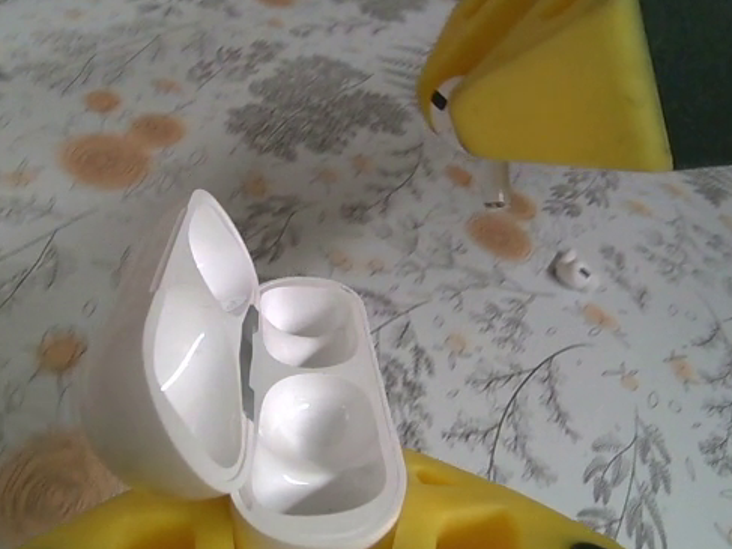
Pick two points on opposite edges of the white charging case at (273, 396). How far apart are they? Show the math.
Actual span ≈ 4.0 cm
Endpoints: (115, 308), (405, 470)
Span in the image = √((405 - 115)² + (470 - 308)²) = 332 px
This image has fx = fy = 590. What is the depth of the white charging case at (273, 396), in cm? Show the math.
Depth = focal length · actual span / span in the image = 590 · 4.0 / 332 = 7.1 cm
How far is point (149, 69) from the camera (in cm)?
37.1
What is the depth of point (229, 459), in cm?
6.7
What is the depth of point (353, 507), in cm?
6.8
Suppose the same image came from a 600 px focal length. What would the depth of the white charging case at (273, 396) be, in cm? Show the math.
Depth = focal length · actual span / span in the image = 600 · 4.0 / 332 = 7.2 cm
